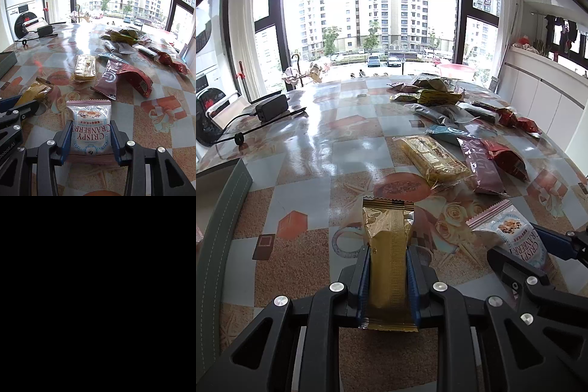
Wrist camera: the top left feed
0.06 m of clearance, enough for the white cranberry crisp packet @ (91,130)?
yes
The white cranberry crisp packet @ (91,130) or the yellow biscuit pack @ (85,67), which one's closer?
white cranberry crisp packet
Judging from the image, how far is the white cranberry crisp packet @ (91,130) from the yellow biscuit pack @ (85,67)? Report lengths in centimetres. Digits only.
10.7
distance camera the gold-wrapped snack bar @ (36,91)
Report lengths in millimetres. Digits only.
133
